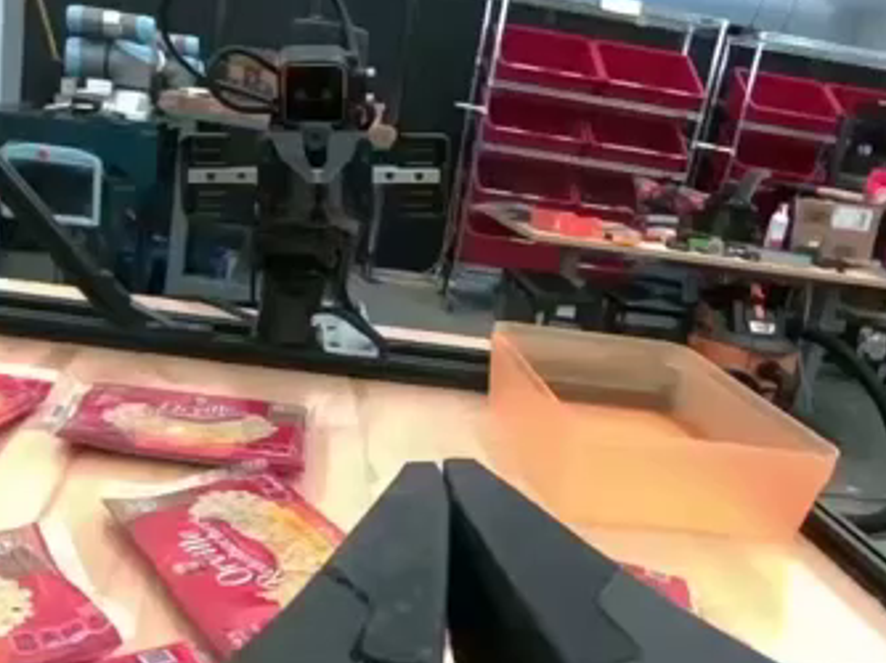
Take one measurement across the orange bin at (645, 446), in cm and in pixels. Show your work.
Real size ≈ 24.0 cm
Edges: (491, 417), (836, 456)
Size in pixels = √((836 - 491)² + (456 - 417)²) = 347 px
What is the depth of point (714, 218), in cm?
347.4
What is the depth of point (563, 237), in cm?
317.6
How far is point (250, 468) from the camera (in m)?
0.523
